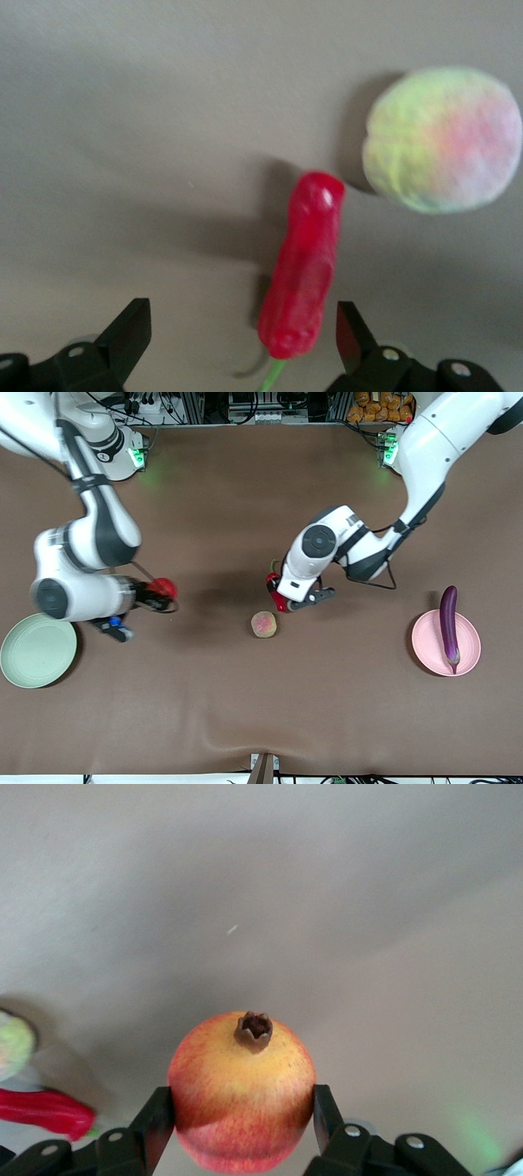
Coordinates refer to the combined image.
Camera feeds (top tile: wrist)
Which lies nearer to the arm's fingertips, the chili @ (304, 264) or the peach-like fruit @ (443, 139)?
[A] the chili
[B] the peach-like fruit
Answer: A
